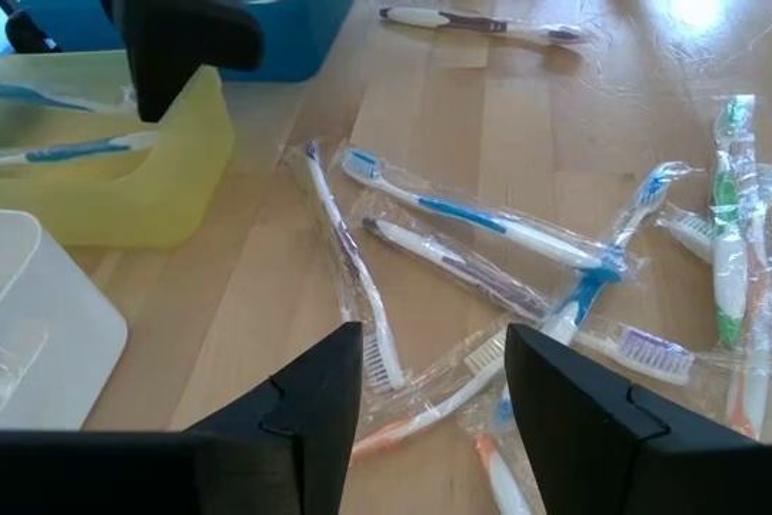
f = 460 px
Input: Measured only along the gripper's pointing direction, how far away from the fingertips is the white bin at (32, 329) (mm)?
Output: 76 millimetres.
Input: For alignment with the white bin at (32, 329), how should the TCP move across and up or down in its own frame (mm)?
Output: 162 millimetres left, 38 millimetres down.
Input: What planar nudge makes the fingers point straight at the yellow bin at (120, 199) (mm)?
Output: 158 millimetres left, 2 millimetres up.
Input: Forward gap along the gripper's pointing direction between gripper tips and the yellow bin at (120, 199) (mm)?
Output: 151 millimetres.
